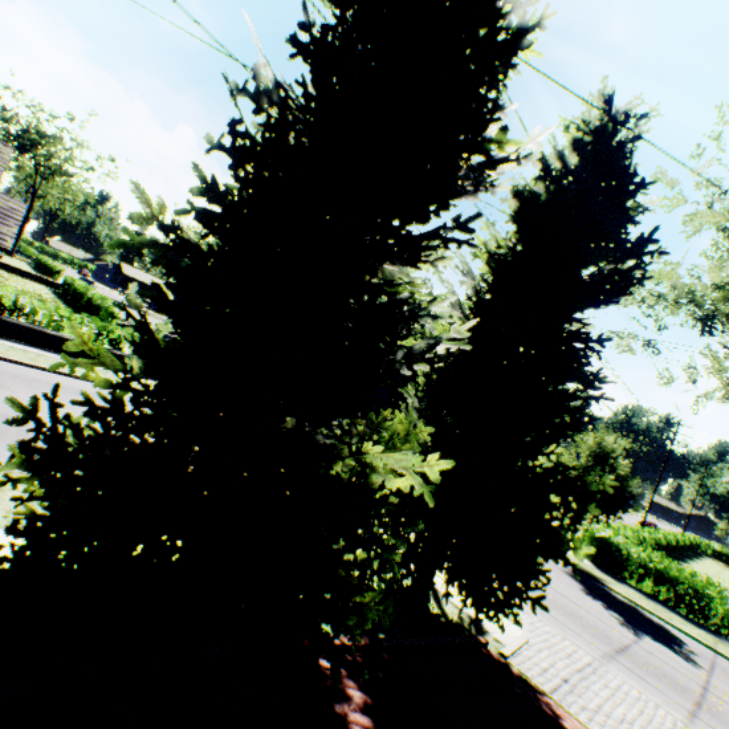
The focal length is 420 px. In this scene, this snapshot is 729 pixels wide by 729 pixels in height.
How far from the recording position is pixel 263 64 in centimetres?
485

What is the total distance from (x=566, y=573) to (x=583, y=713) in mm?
10832

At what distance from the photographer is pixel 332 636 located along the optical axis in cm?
438

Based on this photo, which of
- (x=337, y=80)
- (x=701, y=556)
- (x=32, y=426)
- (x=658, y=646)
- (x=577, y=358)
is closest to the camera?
(x=337, y=80)

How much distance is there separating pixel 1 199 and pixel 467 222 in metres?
24.5

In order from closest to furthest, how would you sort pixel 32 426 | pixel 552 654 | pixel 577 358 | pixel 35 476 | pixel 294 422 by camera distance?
pixel 35 476, pixel 294 422, pixel 577 358, pixel 552 654, pixel 32 426

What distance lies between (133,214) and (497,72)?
505cm

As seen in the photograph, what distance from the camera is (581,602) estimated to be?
47.8 ft

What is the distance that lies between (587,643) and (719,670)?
650cm

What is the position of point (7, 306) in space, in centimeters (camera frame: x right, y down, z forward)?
(-1425, -240, 1775)

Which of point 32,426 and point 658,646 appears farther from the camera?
point 658,646

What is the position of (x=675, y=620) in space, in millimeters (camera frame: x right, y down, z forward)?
(12608, 10285, 16888)

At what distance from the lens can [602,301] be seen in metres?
9.10

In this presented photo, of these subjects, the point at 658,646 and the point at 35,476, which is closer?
the point at 35,476

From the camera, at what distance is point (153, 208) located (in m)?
4.44

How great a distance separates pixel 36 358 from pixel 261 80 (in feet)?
52.3

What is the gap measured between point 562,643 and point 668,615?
421 inches

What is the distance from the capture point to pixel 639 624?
583 inches

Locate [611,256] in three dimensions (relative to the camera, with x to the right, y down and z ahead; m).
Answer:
(5.29, -2.33, 8.66)

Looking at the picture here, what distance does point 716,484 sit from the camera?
72.0m

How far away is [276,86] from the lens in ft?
15.9

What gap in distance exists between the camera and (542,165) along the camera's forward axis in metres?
8.90

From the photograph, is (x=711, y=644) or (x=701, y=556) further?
(x=701, y=556)
